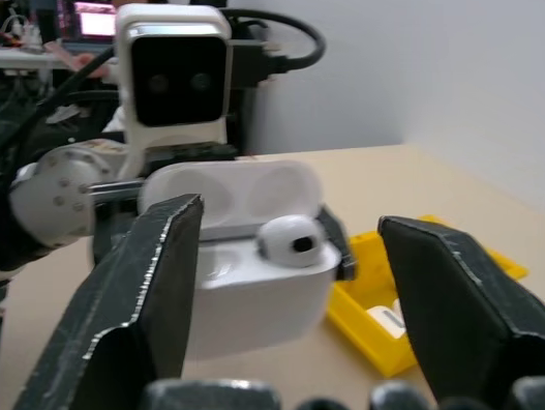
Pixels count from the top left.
[request] Camera-to-spot at pixel 253,83 range?
1. 0.603 metres
2. 0.293 metres
3. 0.205 metres
4. 0.421 metres
[reply] 3
[request] distance from the spot at pixel 214,124 to the spot at pixel 253,83?
1. 0.017 metres
2. 0.036 metres
3. 0.077 metres
[reply] 2
[request] I need to know: is the spot at pixel 214,124 over 0.3 metres from the camera?
1. No
2. Yes
[reply] 1
